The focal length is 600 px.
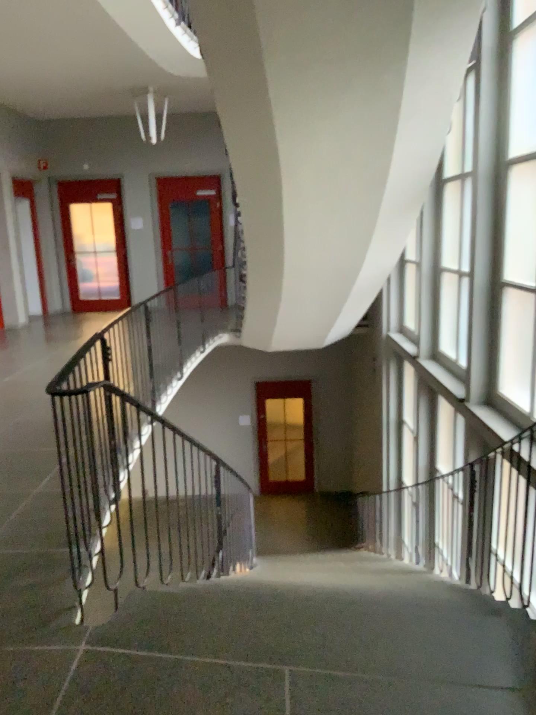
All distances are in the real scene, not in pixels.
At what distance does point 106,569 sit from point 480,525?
2079 millimetres

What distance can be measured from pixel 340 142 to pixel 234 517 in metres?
2.83

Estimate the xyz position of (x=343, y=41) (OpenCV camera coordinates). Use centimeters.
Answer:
(41, -163, 317)

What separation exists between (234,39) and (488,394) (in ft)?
10.2

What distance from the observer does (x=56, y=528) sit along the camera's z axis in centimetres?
298

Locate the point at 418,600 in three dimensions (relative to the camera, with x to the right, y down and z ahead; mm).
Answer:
(627, 1036, 2471)

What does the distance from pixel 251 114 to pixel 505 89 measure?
6.09 ft

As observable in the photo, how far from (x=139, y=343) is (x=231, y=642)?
2.89 metres

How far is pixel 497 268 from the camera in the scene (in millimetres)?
4473

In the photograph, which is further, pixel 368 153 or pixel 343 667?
pixel 368 153

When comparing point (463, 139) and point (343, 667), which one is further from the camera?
point (463, 139)

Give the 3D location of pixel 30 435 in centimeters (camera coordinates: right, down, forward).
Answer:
(-174, 64, 442)

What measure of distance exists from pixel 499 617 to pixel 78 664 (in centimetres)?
153

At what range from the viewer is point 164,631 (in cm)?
217

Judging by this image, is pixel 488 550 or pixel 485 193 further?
pixel 485 193

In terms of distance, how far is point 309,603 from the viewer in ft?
7.79

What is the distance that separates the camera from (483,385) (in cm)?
468

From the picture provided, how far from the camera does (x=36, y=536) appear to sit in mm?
2893

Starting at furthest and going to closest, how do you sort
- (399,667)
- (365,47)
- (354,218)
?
1. (354,218)
2. (365,47)
3. (399,667)

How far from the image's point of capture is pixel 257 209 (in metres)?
4.69

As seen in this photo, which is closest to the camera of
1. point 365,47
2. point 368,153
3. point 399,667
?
point 399,667

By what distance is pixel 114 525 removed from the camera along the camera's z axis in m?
2.66

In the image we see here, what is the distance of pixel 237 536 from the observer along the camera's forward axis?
461 cm
